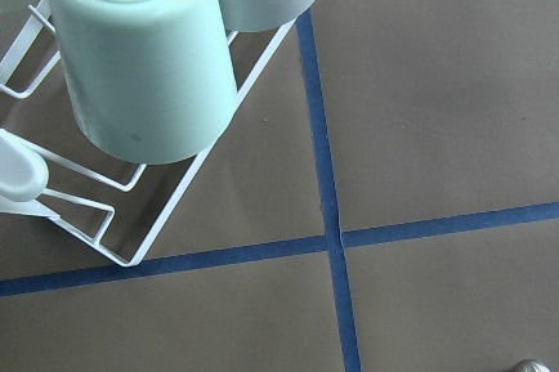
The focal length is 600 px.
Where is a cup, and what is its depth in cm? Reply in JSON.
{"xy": [137, 18], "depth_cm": 20.7}
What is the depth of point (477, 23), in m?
0.357
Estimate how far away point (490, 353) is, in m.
0.360
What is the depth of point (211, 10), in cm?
22.7
